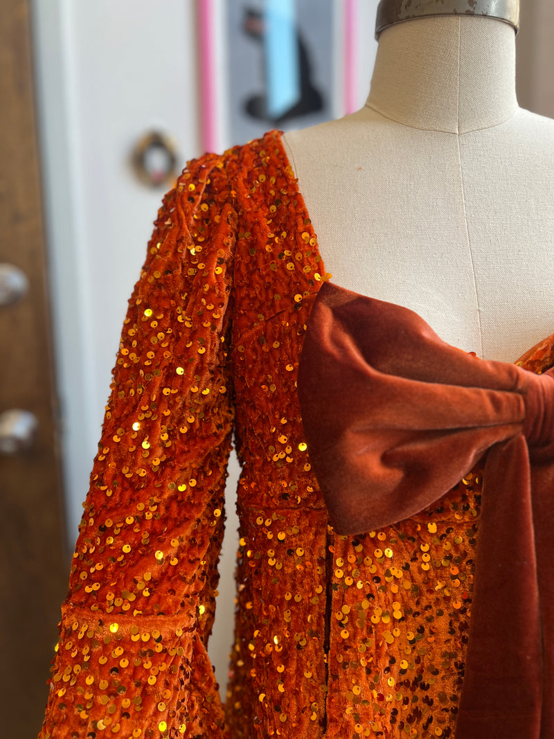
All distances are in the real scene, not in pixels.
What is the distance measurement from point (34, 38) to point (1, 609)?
1.10 m

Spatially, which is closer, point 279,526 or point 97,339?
point 279,526

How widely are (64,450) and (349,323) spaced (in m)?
0.93

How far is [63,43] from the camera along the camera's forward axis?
1172 millimetres

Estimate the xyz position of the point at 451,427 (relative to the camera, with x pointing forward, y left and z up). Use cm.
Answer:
(45, -13, -4)

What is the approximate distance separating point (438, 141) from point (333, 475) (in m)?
0.33

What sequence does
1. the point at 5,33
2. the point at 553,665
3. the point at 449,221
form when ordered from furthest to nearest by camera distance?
the point at 5,33
the point at 449,221
the point at 553,665

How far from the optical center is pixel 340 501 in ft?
1.48

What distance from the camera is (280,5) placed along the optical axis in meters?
1.33

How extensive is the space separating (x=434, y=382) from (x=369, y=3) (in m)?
1.28

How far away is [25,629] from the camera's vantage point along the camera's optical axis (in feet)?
4.05

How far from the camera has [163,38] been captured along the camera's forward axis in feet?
4.16

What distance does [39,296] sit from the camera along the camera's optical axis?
3.91 feet

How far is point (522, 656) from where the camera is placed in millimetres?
451

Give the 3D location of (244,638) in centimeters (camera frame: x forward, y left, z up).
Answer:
(61, 3, -27)

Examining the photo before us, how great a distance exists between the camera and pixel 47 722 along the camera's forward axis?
1.57 ft

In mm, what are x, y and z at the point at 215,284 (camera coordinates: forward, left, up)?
(515, 52, 71)

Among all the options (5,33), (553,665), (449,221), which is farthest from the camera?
(5,33)

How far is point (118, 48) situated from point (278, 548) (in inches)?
44.0

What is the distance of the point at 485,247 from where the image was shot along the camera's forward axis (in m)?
0.54

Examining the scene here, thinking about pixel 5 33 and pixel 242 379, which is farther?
pixel 5 33

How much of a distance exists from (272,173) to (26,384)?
0.84 m

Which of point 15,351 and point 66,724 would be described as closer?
point 66,724
